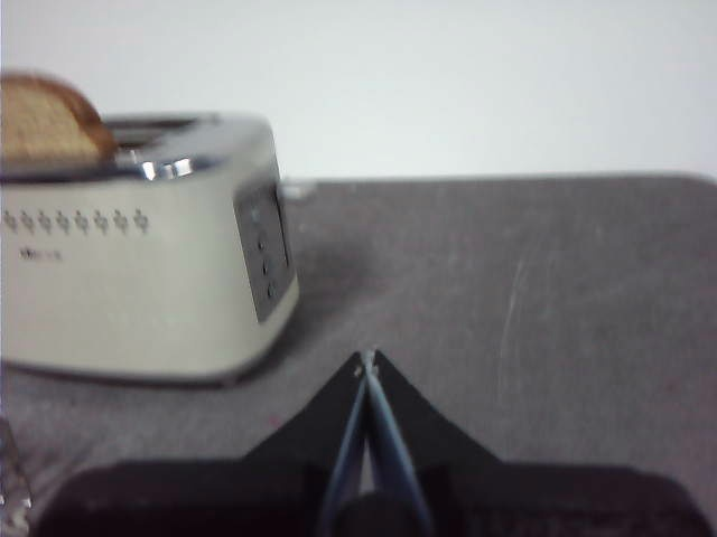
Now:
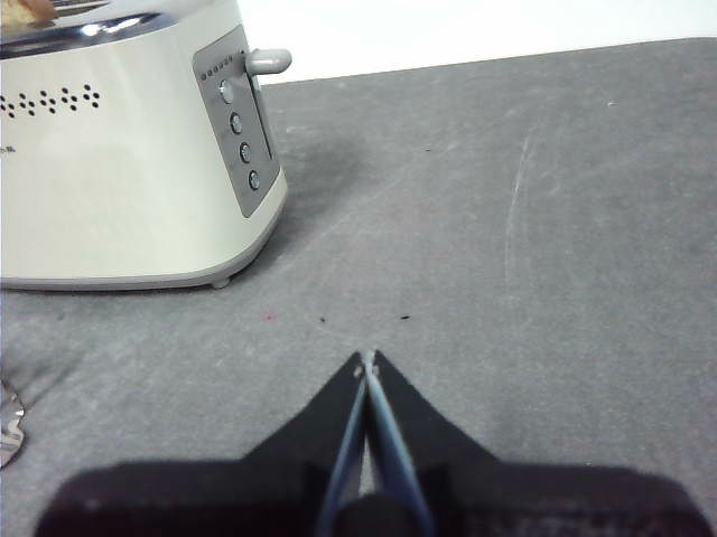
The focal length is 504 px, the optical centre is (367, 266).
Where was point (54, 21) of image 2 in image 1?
[114, 155]
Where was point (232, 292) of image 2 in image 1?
[240, 392]
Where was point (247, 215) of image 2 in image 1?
[261, 322]
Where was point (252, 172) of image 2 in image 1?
[271, 283]
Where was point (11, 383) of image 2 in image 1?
[22, 467]
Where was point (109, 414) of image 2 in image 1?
hidden
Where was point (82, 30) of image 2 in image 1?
[140, 167]
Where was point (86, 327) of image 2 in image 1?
[98, 418]
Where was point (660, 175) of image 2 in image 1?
[642, 308]
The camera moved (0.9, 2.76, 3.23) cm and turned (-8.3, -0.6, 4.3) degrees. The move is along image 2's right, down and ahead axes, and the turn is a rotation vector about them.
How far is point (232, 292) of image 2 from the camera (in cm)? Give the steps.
Match in image 1: (240, 392)
Lens distortion: small
With the camera's turn undone = (240, 392) rotated by (8.3, 0.6, -4.3) degrees = (256, 325)
Disparity in y = 325 - 292 = 33 px
Pixels from centre = 325 - 266 = 59 px
Depth = (focal length × move down - pixels from centre × move ahead) / disparity = (504 × 2.76 - 59 × 3.23) / 33 = (1391.04 - 190.57) / 33 = 1200.47 / 33 = 36.4 cm
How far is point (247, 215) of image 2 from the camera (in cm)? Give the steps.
Match in image 1: (261, 322)
Lens distortion: small
With the camera's turn undone = (261, 322) rotated by (8.3, 0.6, -4.3) degrees = (269, 256)
Disparity in y = 256 - 215 = 41 px
Pixels from centre = 256 - 266 = -10 px
Depth = (focal length × move down - pixels from centre × move ahead) / disparity = (504 × 2.76 - (-10) × 3.23) / 41 = (1391.04 - (-32.3)) / 41 = 1423.34 / 41 = 34.7 cm
